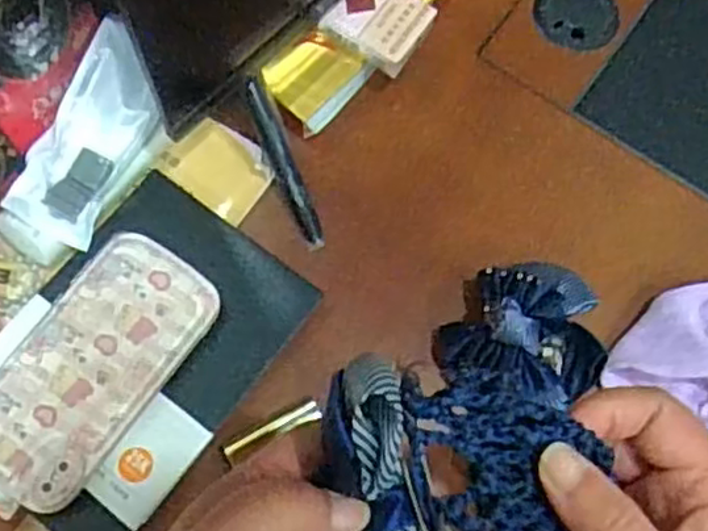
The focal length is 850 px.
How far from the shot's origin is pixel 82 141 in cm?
54.3

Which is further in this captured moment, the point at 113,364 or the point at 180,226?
the point at 180,226

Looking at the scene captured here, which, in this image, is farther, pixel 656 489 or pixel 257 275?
pixel 257 275

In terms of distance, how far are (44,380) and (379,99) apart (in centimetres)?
29.4

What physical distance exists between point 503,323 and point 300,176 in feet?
0.561

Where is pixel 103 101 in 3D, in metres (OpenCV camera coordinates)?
(-0.161, -0.105, 0.544)

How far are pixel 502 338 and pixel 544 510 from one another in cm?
20.9

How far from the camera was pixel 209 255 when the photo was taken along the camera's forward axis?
551 millimetres

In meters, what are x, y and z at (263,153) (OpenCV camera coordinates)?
(-0.061, -0.076, 0.574)

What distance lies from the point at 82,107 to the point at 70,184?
0.164 ft

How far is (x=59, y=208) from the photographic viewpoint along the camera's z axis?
543 millimetres

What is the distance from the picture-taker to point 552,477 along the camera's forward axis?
29.1 cm

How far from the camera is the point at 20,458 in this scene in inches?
19.02

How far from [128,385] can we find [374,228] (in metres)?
0.190

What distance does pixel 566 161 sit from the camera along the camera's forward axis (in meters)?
0.594

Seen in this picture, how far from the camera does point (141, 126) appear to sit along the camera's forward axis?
555mm

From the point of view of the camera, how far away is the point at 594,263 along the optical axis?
56.7 centimetres

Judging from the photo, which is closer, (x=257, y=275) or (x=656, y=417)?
(x=656, y=417)

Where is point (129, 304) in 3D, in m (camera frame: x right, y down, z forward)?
(-0.135, 0.023, 0.513)

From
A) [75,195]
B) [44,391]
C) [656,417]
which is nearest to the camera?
[656,417]

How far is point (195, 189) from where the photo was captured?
1.863ft

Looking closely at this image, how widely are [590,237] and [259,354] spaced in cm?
23.4

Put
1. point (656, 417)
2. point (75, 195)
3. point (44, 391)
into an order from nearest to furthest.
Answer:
point (656, 417) → point (44, 391) → point (75, 195)
